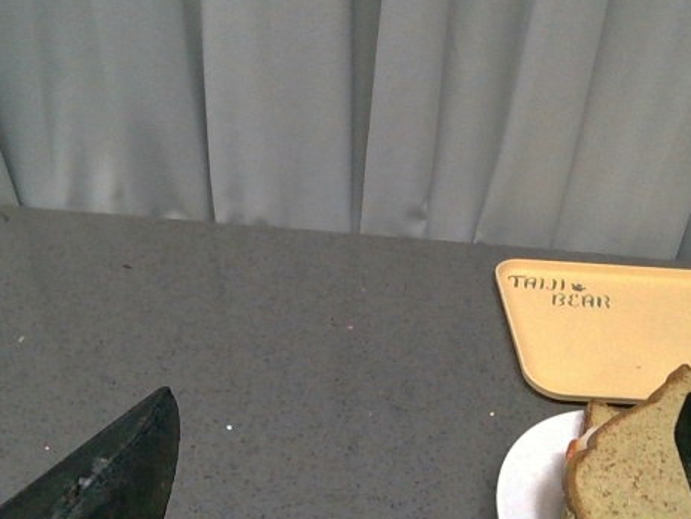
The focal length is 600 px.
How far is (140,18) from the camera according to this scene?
648 mm

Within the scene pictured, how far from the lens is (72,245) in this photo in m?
0.706

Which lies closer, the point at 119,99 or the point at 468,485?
the point at 468,485

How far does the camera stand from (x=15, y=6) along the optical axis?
672mm

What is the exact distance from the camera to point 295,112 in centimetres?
68.6

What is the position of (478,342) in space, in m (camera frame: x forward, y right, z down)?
(0.567, 0.129, 0.080)

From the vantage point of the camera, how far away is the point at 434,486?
413 mm

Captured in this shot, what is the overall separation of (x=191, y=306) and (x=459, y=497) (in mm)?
331

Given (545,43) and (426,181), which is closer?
(545,43)

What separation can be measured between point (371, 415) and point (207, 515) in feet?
0.487

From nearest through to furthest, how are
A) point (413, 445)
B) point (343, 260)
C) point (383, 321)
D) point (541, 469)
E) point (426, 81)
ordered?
point (541, 469), point (413, 445), point (383, 321), point (426, 81), point (343, 260)

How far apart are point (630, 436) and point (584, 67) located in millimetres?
406

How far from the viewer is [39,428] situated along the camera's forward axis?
45.4 centimetres

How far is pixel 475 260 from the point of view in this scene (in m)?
0.709

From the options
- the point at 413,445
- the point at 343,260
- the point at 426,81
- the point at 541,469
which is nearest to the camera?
the point at 541,469

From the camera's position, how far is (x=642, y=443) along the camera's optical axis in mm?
359

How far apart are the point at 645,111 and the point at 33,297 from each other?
674mm

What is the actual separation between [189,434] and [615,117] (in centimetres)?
54.5

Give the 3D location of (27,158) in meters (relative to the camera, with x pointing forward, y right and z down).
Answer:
(0.768, -0.399, -0.125)

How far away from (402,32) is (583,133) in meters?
0.231

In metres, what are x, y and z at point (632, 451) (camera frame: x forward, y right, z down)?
(0.357, 0.180, 0.120)

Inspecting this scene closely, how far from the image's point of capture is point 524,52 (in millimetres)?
616

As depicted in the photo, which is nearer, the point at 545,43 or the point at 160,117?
the point at 545,43
